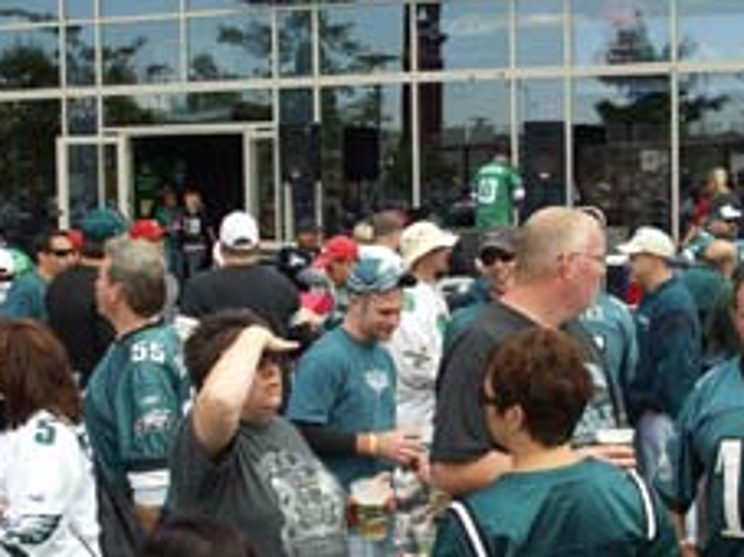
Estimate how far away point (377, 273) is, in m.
4.080
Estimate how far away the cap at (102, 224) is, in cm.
545.0
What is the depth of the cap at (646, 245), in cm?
560.0
